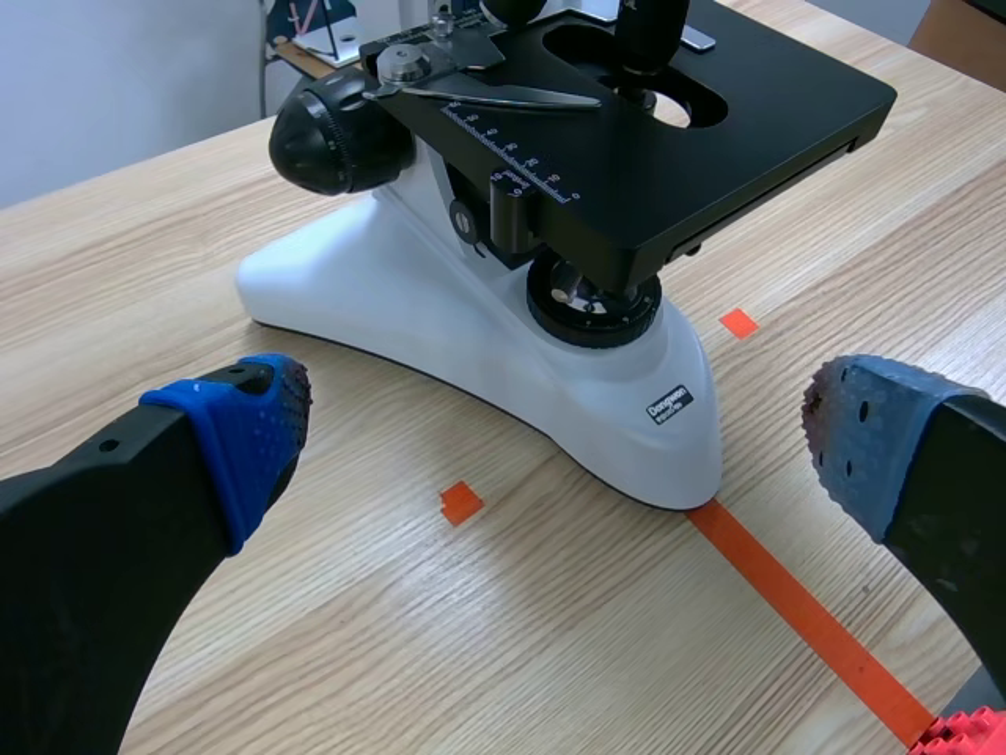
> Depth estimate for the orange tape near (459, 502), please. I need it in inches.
12.6
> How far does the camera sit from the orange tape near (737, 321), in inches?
15.6
